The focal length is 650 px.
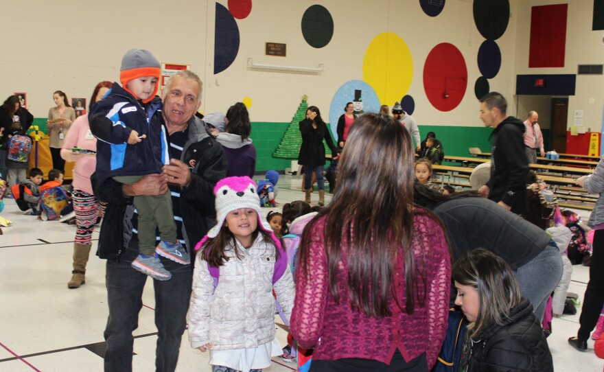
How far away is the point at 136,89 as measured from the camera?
9.30ft

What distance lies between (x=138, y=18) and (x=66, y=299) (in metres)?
8.81

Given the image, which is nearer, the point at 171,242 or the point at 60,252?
the point at 171,242

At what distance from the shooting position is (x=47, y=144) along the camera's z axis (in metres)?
11.9

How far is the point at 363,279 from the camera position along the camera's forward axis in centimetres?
170

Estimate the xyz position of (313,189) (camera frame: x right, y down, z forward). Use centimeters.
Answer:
(23, 8, 1310)

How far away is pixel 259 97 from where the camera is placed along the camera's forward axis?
586 inches

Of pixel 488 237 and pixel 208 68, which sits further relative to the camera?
pixel 208 68

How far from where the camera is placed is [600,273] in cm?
439

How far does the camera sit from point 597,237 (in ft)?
14.5

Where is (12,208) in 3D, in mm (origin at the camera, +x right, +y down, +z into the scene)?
(-4268, 339, 9617)

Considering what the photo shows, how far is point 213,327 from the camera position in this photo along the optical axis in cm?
268

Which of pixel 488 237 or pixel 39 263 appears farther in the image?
pixel 39 263

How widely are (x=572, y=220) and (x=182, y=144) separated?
5.40 meters

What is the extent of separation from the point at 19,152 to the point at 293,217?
291 inches

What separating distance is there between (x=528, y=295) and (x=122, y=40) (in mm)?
11266

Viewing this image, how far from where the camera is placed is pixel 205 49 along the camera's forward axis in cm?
1391

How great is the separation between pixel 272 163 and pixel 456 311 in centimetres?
1244

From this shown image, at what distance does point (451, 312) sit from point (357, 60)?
1420 cm

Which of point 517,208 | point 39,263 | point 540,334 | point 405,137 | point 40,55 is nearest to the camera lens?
point 405,137

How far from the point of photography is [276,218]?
230 inches

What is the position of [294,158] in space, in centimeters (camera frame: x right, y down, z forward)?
(-19, -65, 1565)

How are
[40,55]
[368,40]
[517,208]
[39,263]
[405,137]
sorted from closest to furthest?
[405,137] < [517,208] < [39,263] < [40,55] < [368,40]
